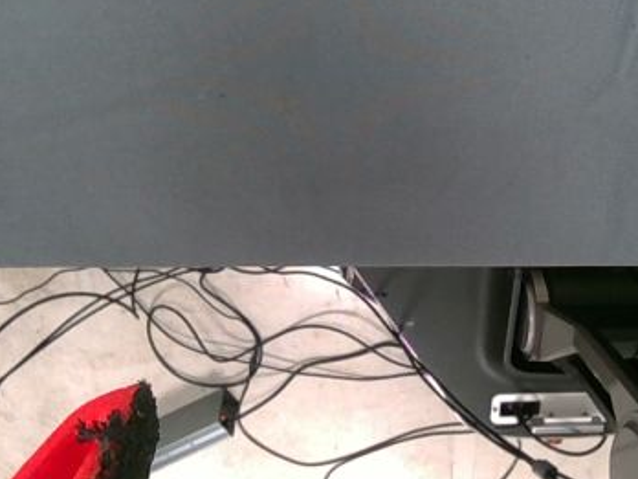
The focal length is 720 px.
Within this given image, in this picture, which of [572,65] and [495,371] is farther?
[495,371]

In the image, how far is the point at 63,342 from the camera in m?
1.414

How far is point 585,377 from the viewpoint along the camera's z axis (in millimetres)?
806

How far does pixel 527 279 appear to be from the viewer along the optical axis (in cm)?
91.0

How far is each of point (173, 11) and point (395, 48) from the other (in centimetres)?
6.8

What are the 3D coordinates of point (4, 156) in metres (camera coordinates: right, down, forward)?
(-0.105, -0.028, 0.244)

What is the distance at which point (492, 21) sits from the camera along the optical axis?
0.710ft

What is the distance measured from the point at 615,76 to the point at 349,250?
106mm

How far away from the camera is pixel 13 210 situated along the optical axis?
9.96 inches

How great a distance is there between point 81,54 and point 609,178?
0.178m

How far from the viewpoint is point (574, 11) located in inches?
8.43

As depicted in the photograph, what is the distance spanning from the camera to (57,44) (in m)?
0.224

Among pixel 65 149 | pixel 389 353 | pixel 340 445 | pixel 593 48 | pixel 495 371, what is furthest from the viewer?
pixel 340 445

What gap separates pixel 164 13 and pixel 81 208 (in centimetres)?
7.5

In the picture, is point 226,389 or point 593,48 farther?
point 226,389

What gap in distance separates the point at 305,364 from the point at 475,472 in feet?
1.628

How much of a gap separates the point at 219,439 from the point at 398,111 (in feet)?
4.241

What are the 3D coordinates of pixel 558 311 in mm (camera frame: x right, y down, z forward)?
(295, 88, 862)

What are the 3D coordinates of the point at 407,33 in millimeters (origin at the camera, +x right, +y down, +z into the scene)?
(28, -63, 219)

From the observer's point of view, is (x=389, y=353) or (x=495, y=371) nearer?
(x=495, y=371)

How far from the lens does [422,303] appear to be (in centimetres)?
93.7

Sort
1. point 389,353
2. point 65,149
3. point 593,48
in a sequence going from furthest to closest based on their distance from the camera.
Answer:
1. point 389,353
2. point 65,149
3. point 593,48

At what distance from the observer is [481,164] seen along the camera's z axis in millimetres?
240
